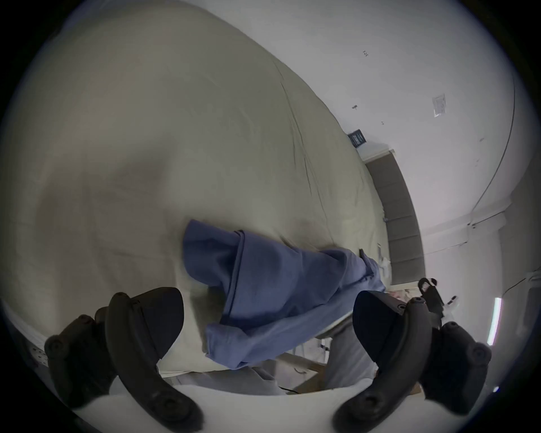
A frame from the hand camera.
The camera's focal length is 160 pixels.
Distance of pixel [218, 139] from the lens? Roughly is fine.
18 centimetres

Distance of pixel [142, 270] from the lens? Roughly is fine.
9 centimetres

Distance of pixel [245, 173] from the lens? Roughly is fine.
20 centimetres

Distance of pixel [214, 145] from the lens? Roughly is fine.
17 centimetres

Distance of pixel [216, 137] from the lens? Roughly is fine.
18 centimetres

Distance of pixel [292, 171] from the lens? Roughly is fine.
28 centimetres

